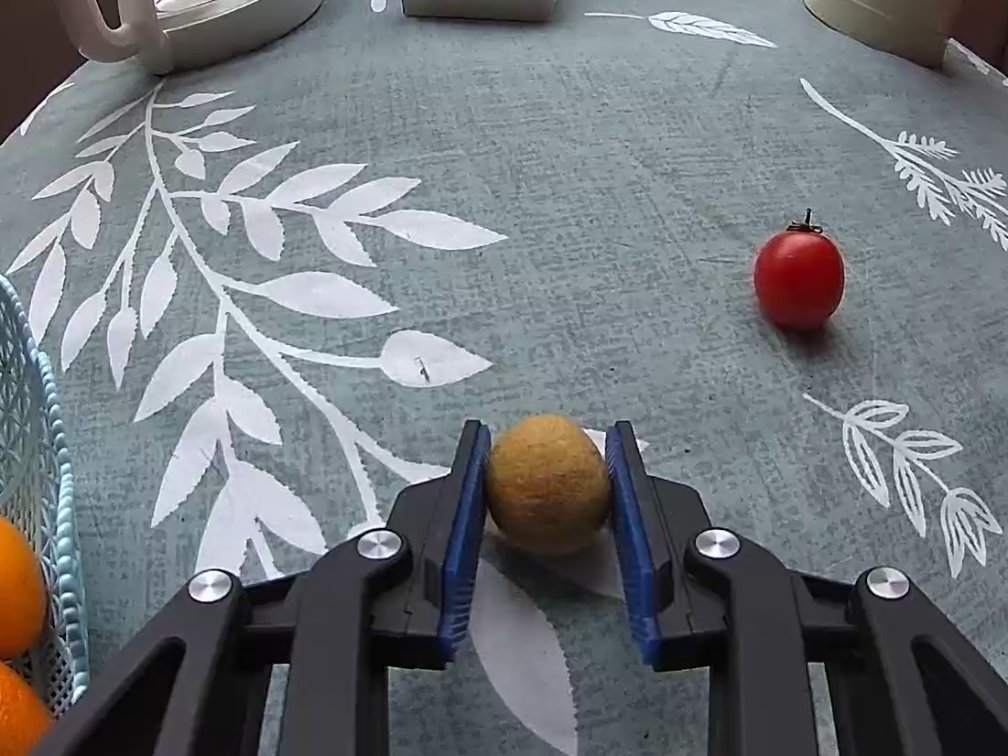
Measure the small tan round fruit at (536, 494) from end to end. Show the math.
Physical span: about 2.5 cm
Edges: (495, 522), (598, 453)
Apparent span = sqrt((598 - 495)^2 + (522 - 453)^2) = 124 px
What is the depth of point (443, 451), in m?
0.132
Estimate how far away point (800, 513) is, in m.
0.122
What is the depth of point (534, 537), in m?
0.105
